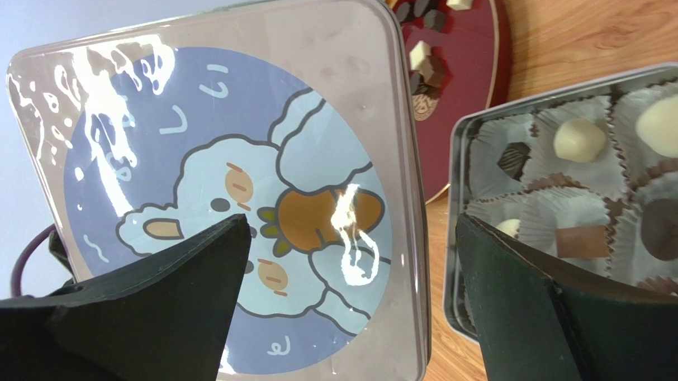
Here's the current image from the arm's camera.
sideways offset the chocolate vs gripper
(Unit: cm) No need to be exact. 17 to the right
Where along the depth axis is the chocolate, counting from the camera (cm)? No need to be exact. 19
